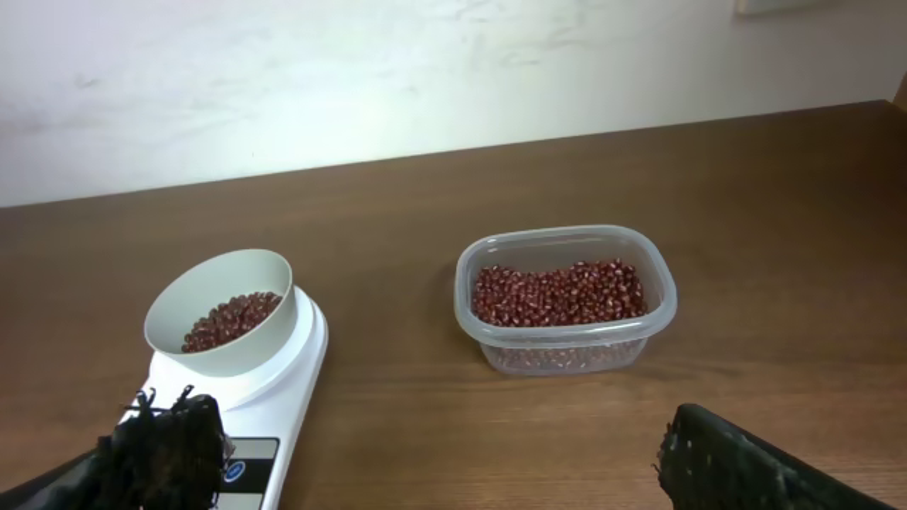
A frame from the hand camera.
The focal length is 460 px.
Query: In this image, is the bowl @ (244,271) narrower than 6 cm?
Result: Nope
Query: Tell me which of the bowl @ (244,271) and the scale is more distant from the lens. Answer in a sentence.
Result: Of the bowl @ (244,271) and the scale, the one farther from the camera is the bowl.
